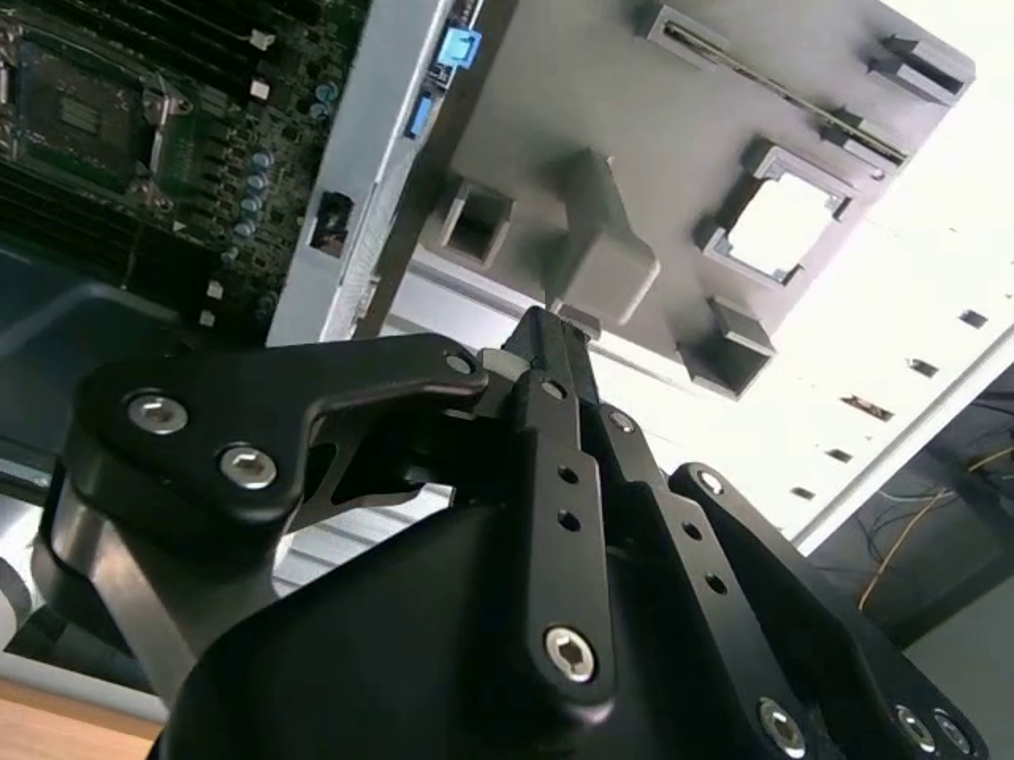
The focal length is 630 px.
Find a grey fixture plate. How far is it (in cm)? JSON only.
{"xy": [579, 83], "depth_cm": 31.2}
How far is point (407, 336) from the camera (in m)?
0.109
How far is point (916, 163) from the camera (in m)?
0.332
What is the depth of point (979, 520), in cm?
151.9
